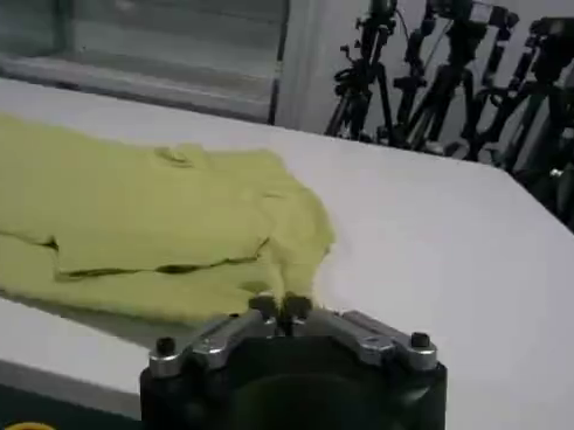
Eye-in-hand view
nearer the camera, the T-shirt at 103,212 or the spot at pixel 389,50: The T-shirt at 103,212
